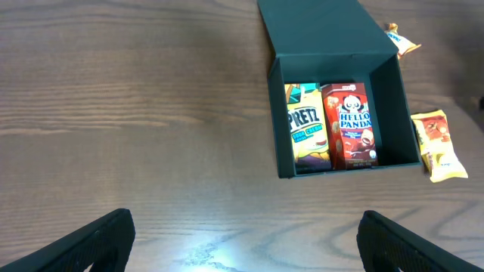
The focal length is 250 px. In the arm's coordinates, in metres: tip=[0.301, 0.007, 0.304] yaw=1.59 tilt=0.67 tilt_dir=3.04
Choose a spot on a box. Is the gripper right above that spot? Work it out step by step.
Box: at (335, 48)
Spot straight below the gripper: (224, 196)
Error right in the image: about 0.167 m
Error up in the image: about 0.228 m
Image right, in the arm's axes = (cos(yaw), sin(yaw)) = (cos(1.59), sin(1.59)) = (-0.019, 1.000)
Image up, in the arm's axes = (-sin(yaw), cos(yaw)) = (-1.000, -0.019)
Move = error right * image right + error up * image up = 0.167 * (-0.019, 1.000) + 0.228 * (-1.000, -0.019) = (-0.231, 0.163) m
Target = tip + move = (0.301, 0.007) + (-0.231, 0.163) = (0.070, 0.170) m
Length of the move = sqrt((-0.231)^2 + 0.163^2) = 0.283 m
Lined up (within 0.02 m)? 0.283 >= 0.02, so no
